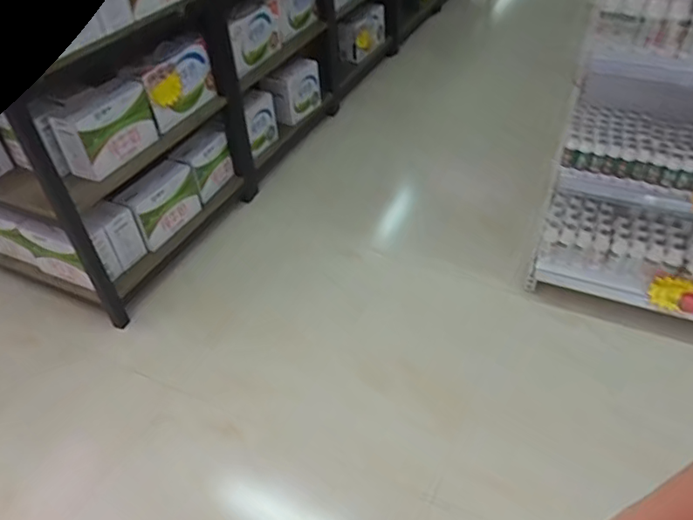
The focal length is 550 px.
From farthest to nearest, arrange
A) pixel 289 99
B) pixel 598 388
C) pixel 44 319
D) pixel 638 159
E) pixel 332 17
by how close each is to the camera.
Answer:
pixel 332 17 > pixel 289 99 > pixel 44 319 > pixel 598 388 > pixel 638 159

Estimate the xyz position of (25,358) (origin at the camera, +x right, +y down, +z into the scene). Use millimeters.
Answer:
(-973, 298, 1657)

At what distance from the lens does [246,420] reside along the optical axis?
1453 millimetres

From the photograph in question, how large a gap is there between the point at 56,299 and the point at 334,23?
172.9cm

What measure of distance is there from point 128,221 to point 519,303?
1.214 metres

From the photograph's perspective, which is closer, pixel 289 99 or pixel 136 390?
pixel 136 390

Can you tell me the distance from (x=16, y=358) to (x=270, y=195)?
1073 millimetres

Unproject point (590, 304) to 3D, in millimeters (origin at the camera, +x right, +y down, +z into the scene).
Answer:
(698, 129, 1562)

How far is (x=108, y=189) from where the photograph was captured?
1575mm

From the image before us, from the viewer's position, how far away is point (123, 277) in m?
1.699

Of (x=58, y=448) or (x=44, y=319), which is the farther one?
(x=44, y=319)

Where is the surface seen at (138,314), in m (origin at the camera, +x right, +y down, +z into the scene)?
(-0.652, 0.171, 1.710)

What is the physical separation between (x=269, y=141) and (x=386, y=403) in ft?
4.029

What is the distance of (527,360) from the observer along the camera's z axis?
5.240 feet

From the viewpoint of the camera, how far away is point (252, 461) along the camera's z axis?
1.390 metres

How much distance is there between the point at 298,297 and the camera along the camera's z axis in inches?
66.51

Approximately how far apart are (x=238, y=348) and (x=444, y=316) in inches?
24.88

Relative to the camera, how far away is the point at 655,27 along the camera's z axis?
1.266 meters

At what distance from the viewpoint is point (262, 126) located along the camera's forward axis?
84.89 inches

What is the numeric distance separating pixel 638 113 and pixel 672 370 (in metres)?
0.694

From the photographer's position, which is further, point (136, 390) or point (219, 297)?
point (219, 297)

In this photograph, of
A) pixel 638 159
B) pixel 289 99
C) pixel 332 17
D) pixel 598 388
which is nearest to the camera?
pixel 638 159

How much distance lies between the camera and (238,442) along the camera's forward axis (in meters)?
1.418
